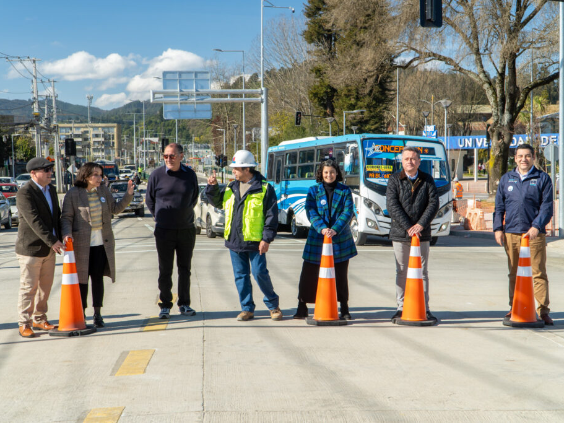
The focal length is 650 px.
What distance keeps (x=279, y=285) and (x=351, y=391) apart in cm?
548

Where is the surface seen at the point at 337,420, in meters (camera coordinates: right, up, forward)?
(0.36, -1.35, 4.22)

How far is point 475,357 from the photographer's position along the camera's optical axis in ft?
18.9

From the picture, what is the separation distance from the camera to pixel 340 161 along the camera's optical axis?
731 inches

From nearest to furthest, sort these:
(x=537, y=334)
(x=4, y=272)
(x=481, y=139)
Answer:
(x=537, y=334), (x=4, y=272), (x=481, y=139)

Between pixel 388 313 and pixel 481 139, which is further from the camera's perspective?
pixel 481 139

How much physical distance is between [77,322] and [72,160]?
39096mm

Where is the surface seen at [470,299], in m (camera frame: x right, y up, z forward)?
(2.56, -1.19, 8.91)

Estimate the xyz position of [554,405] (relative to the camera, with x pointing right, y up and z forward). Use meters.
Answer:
(1.88, -1.34, 4.53)

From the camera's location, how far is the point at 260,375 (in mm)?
5198

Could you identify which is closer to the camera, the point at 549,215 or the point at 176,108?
the point at 549,215

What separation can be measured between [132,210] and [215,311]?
86.5ft

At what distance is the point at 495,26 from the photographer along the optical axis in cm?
2665

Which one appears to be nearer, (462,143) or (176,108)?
(176,108)

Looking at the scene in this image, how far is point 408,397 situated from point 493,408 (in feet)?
1.88

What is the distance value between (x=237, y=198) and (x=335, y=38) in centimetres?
5162

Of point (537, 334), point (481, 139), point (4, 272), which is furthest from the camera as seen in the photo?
point (481, 139)

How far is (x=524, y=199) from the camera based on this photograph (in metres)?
7.09

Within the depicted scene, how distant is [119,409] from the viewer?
443 centimetres

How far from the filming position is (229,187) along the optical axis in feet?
23.7

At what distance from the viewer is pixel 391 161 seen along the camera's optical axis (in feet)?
57.2

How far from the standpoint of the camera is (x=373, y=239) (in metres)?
20.6

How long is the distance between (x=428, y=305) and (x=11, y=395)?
493 centimetres
